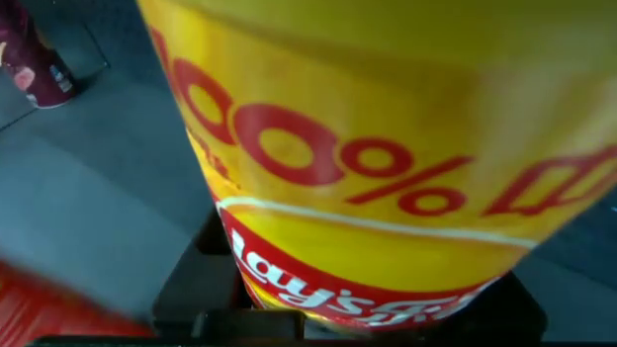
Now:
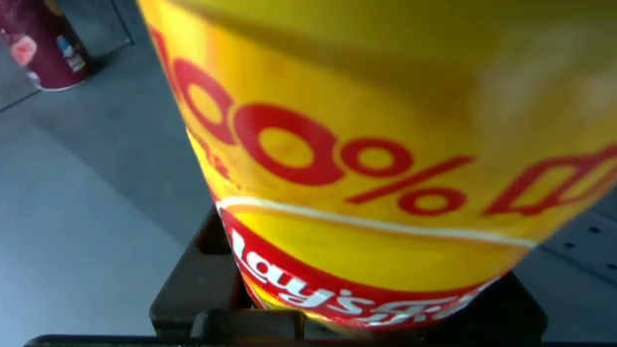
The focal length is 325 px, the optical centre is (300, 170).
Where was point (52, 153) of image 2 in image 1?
[52, 156]
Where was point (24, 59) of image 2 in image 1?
[24, 85]
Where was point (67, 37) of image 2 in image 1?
[58, 65]
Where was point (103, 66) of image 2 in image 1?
[86, 86]
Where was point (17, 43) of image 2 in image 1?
[19, 73]
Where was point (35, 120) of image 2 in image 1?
[35, 132]
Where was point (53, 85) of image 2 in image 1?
[48, 103]
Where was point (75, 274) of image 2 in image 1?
[79, 236]
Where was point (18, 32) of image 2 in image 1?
[20, 64]
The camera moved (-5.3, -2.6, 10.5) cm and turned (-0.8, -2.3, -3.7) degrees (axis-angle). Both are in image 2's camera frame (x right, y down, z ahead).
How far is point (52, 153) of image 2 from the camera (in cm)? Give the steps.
In image 1: (52, 156)
Lens distortion: small
With the camera's turn undone = (52, 156) rotated by (0.8, 2.3, 3.7) degrees = (73, 137)
Parallax in x = 73 - 52 = 21 px
Pixels from centre = 73 - 300 = -227 px
Depth = (focal length * move right - pixels from centre * move ahead) / parallax = (325 * (-5.3) - (-227) * 10.5) / 21 = (-1722.5 - (-2383.5)) / 21 = 661 / 21 = 31.5 cm
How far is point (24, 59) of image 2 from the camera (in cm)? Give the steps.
In image 1: (24, 85)
Lens distortion: small
With the camera's turn undone = (24, 85) rotated by (0.8, 2.3, 3.7) degrees = (51, 66)
Parallax in x = 51 - 24 = 27 px
Pixels from centre = 51 - 300 = -249 px
Depth = (focal length * move right - pixels from centre * move ahead) / parallax = (325 * (-5.3) - (-249) * 10.5) / 27 = (-1722.5 - (-2614.5)) / 27 = 892 / 27 = 33.0 cm
